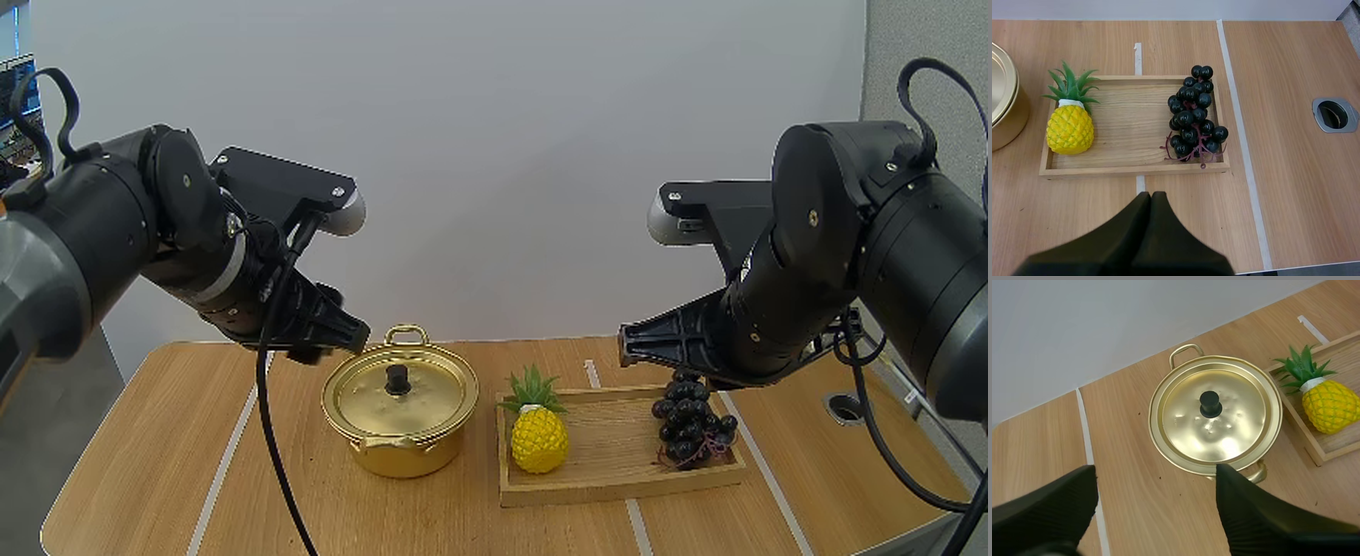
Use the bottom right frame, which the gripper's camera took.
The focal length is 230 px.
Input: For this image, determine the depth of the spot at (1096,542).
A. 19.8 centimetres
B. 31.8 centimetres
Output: B
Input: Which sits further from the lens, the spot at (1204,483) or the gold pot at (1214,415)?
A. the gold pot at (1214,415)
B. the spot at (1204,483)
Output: B
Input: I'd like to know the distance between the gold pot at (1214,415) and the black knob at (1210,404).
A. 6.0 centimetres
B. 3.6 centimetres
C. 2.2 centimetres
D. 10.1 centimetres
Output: C
